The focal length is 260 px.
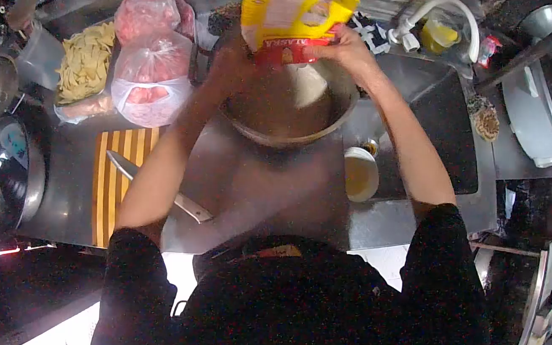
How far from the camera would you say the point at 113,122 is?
565mm

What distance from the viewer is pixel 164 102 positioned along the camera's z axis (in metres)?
0.453

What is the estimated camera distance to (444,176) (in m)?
0.315

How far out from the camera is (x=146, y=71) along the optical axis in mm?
407

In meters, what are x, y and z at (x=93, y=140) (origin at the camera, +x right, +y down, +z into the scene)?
(-0.496, -0.097, 0.577)

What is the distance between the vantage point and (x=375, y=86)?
33.7 centimetres

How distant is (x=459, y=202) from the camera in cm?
60.8

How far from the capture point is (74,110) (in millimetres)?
542

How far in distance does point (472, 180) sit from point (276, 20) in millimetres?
708

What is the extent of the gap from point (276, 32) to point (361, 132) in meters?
0.718

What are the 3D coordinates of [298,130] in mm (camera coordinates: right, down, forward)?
(52, -95, 576)

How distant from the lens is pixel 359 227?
569 millimetres

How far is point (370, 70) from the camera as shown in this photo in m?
0.337

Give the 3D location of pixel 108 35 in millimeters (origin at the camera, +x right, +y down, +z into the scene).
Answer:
(-410, -363, 488)
